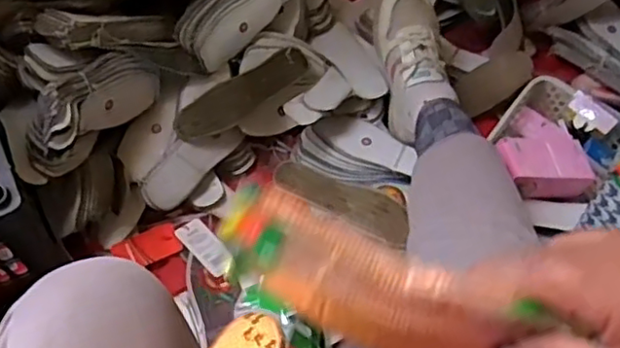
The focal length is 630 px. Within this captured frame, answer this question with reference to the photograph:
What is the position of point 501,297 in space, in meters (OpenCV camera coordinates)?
(0.077, 0.051, 0.261)

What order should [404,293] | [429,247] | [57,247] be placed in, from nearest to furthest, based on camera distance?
1. [404,293]
2. [429,247]
3. [57,247]

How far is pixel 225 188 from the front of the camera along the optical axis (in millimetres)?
927

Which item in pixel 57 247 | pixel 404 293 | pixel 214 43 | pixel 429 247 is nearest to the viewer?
pixel 404 293

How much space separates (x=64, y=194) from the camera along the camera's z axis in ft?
2.731

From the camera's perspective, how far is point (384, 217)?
3.021ft

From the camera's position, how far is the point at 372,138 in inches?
38.26

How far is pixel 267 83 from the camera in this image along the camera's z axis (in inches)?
36.73

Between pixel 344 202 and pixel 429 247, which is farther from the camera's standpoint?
pixel 344 202

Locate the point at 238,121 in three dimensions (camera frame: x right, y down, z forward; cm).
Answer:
(-10.5, -7.6, 90.7)

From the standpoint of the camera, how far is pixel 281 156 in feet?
3.202

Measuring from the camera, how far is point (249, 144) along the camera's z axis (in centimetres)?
95.7

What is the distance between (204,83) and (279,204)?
2.295 ft

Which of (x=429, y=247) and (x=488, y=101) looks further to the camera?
(x=488, y=101)

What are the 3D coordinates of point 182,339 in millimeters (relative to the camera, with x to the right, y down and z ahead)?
(-92, 119, 441)

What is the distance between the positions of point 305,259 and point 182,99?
70.1 centimetres

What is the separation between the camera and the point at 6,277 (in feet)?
2.441

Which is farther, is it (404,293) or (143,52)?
(143,52)

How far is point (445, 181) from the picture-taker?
0.777 m

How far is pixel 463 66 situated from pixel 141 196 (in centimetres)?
53.9

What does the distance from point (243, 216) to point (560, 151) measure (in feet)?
2.256

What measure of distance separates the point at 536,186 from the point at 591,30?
1.354 ft

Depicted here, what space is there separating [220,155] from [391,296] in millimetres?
671
